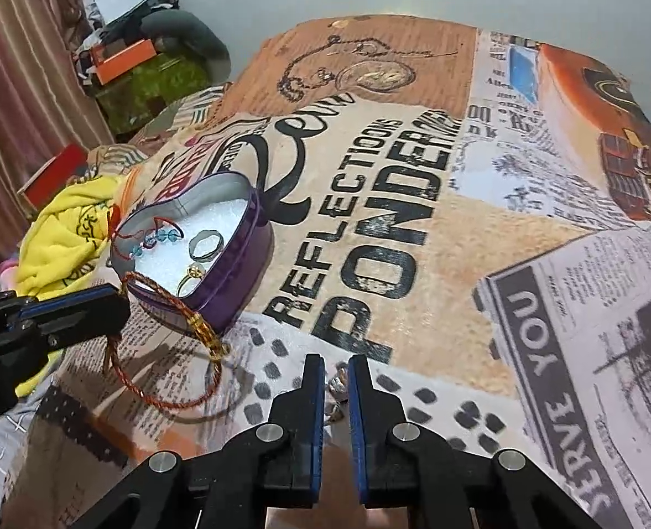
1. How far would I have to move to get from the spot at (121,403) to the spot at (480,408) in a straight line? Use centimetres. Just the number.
17.7
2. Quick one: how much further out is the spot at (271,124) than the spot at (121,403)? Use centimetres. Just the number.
15.0
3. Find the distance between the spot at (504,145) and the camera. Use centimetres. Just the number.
26.9
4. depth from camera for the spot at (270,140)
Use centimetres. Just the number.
26.8
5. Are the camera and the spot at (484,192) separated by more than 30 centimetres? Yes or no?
no
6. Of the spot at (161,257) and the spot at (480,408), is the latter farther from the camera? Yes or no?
no
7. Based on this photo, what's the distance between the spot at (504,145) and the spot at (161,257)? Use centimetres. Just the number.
29.3
